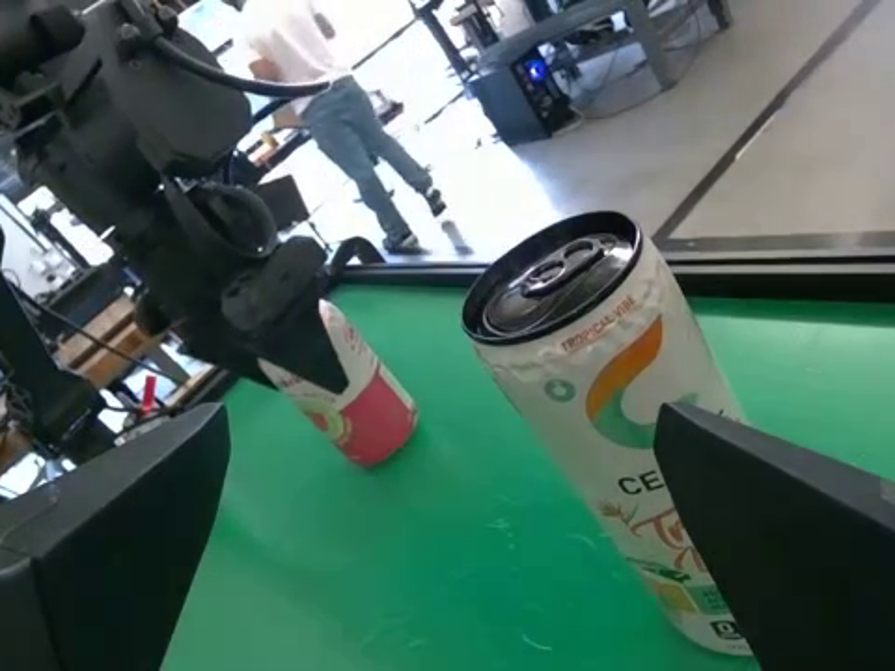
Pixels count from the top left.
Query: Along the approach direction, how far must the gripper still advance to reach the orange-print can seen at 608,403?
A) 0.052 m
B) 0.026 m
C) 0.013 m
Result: A
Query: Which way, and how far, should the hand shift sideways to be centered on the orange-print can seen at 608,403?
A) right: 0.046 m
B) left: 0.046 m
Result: A
